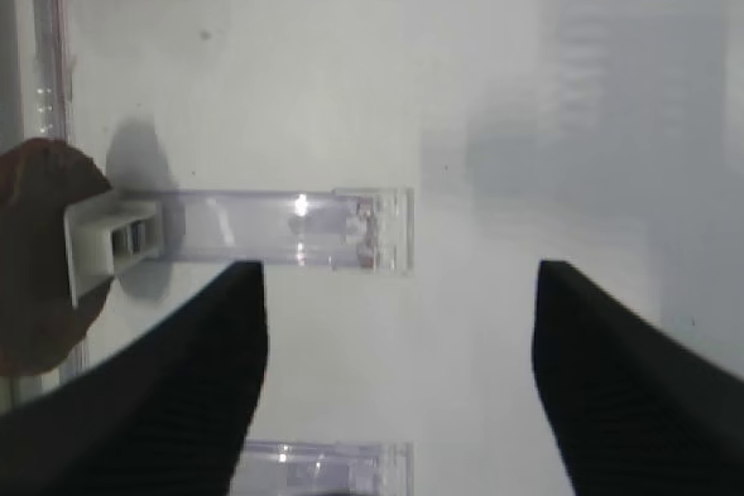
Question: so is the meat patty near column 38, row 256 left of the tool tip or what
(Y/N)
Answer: Y.

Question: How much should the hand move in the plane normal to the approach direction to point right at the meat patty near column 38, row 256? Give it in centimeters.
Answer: You'd move 14.1 cm to the left and 5.1 cm down.

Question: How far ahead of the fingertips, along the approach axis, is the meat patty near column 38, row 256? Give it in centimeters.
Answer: The meat patty near column 38, row 256: 11.1 cm.

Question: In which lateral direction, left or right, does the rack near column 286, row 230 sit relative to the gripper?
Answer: Left, as far as I can tell.

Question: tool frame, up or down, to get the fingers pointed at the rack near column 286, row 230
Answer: To aim directly at the rack near column 286, row 230, the end effector must shift, in its own frame, down.

